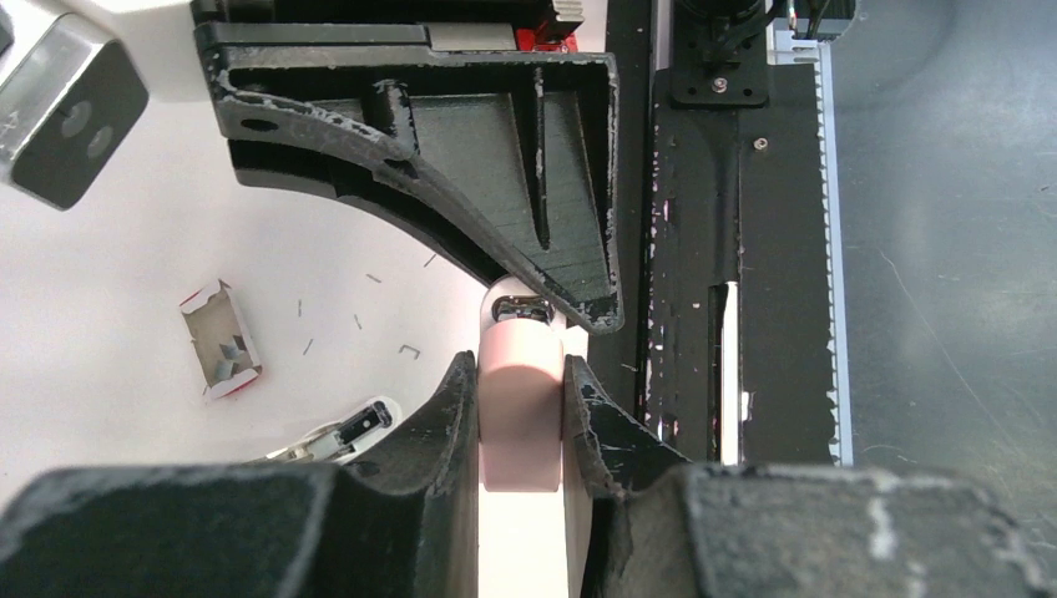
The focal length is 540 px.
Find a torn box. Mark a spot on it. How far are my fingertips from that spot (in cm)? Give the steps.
Where the fingertips would meet: pixel (525, 366), depth: about 14.9 cm
Torn box: pixel (222, 341), depth: about 38.8 cm
Ahead = object depth - fingertip depth = 38.8 - 14.9 = 23.9 cm
Right of the fingertips: about -22.4 cm
Down from the fingertips: about 1.1 cm
Distance = sqrt(ahead^2 + right^2 + down^2) = sqrt(23.9^2 + (-22.4)^2 + 1.1^2) = 32.8 cm
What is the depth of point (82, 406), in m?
0.388
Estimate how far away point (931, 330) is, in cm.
34.5
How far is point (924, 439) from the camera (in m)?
0.331
